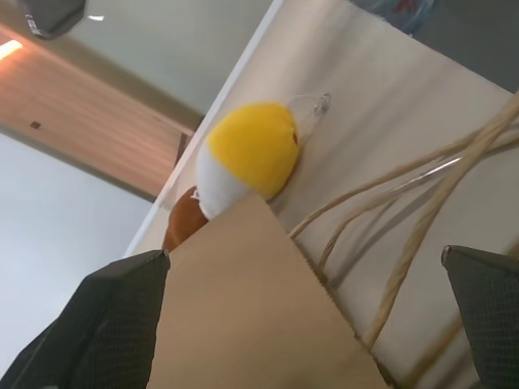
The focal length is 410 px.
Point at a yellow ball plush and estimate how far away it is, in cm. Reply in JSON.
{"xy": [249, 152], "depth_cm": 27.3}
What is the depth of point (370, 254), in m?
0.173
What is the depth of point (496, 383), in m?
0.080
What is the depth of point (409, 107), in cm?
20.1
